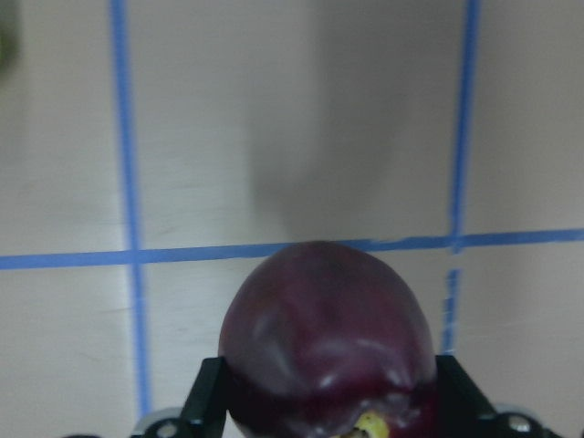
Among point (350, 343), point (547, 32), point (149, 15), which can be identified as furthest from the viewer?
point (547, 32)

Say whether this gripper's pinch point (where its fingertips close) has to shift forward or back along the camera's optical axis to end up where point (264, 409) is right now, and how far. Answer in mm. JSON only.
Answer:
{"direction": "back", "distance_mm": 41}

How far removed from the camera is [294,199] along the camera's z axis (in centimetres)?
30.6

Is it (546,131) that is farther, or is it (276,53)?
(546,131)

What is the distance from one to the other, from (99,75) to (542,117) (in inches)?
12.33

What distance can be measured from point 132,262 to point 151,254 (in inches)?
0.59

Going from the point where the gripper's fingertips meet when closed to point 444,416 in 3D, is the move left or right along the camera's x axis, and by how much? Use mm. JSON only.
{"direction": "right", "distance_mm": 34}

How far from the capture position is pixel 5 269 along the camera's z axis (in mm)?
296

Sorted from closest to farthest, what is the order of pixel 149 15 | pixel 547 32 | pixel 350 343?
pixel 350 343, pixel 149 15, pixel 547 32

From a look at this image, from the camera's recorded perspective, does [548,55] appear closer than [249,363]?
No

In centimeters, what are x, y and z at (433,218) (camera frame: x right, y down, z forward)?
(10.5, -0.2, 31.9)

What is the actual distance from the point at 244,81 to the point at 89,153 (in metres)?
0.115

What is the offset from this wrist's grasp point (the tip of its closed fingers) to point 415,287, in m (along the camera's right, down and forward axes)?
(0.082, -0.005, 0.169)

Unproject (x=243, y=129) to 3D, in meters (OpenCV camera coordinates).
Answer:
(-0.035, -0.063, 0.293)

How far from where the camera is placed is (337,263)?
0.462 feet

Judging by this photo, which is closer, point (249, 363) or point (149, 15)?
point (249, 363)

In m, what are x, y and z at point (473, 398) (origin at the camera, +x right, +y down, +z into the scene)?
(0.051, 0.050, 0.119)

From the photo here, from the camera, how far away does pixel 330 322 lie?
0.389 feet

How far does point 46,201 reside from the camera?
0.951ft

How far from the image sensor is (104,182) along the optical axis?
291mm

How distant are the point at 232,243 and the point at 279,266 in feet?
0.562

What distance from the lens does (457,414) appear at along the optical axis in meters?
0.120

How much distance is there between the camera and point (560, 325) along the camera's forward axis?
0.348 meters

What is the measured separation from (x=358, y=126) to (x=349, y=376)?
22.0 centimetres

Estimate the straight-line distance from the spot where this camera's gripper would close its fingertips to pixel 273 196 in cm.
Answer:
16.5

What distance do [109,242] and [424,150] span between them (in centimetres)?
23.6

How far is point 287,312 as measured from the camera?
0.123m
